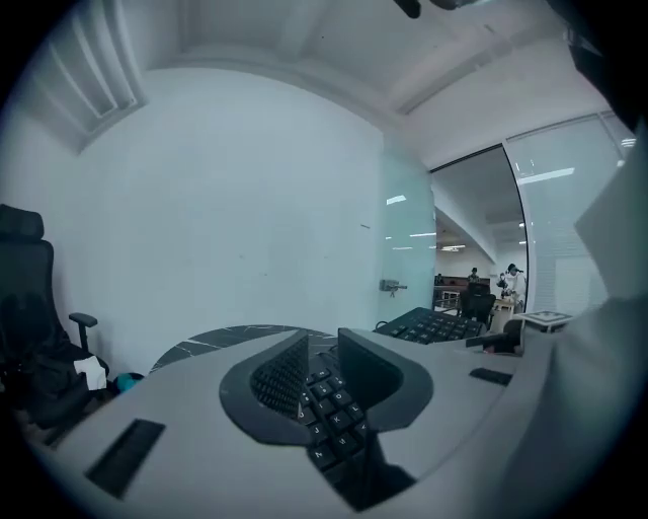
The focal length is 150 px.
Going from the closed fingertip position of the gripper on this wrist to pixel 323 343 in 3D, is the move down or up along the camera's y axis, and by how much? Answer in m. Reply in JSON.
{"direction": "down", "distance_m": 0.352}

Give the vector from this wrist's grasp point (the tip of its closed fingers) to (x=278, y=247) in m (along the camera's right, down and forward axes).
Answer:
(-0.242, -0.107, 0.707)

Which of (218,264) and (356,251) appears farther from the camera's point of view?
(356,251)

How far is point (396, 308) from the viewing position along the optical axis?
3.359 feet

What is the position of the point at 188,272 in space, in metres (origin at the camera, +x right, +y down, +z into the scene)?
(-0.659, 0.073, 0.616)

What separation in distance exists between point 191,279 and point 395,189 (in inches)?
61.90

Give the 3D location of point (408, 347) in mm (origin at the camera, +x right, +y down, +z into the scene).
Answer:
(50, 52, 73)

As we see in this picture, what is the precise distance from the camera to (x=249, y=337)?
605 mm

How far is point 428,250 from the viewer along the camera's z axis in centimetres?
130.5

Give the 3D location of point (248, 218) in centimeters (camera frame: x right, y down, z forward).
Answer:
(-38.7, -20.8, 75.1)

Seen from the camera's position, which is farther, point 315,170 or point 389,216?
point 389,216

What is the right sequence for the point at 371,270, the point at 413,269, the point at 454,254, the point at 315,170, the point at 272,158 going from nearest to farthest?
the point at 272,158 → the point at 315,170 → the point at 371,270 → the point at 413,269 → the point at 454,254

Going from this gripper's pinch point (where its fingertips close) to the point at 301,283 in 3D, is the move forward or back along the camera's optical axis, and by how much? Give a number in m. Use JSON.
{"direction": "forward", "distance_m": 0.750}

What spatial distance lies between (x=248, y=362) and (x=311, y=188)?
97.2 cm

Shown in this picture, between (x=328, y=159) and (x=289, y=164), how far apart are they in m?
0.294

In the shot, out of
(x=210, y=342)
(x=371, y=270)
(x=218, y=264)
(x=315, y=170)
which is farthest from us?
(x=371, y=270)

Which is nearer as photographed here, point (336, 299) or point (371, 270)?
point (336, 299)

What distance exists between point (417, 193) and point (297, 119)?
49.58 inches

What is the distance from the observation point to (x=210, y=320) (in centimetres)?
64.5

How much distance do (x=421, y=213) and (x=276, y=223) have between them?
133.4 cm

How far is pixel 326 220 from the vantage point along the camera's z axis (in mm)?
940

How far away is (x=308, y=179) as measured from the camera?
0.894 meters

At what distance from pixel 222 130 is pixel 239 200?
1.634 ft

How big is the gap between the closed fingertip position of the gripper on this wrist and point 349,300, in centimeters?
91.0

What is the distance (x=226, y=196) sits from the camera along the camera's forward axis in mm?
700

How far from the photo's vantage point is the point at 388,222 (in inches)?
44.23

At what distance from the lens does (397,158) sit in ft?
4.069
